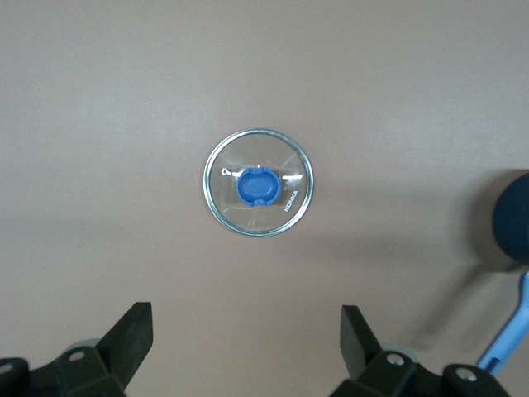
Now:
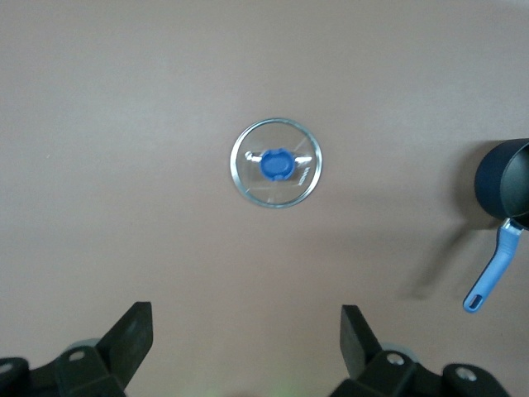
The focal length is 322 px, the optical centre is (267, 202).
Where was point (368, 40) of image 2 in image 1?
[376, 41]
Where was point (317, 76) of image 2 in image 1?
[313, 80]
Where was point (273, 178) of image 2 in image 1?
[252, 203]
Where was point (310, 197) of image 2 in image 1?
[298, 224]
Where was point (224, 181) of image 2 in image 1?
[196, 199]
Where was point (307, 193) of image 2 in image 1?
[294, 220]
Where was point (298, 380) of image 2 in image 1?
out of view
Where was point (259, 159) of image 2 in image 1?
[237, 176]
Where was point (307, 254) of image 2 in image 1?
[290, 292]
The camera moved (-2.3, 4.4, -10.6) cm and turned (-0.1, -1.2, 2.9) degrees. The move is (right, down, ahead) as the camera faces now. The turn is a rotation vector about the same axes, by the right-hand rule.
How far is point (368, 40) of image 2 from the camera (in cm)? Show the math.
Match in image 1: (376, 41)
Lens distortion: small
With the camera's turn undone = (376, 41) rotated by (0.1, 1.2, -2.9) degrees = (375, 34)
Shift in x = 375 - 368 = 7 px, too small to triangulate
Depth: about 58.6 cm
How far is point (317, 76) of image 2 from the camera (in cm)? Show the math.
Match in image 1: (313, 80)
Lens distortion: small
With the camera's turn undone = (313, 80) rotated by (0.1, 1.2, -2.9) degrees = (314, 77)
Shift in x = 314 - 317 = -3 px, too small to triangulate
Depth: about 59.6 cm
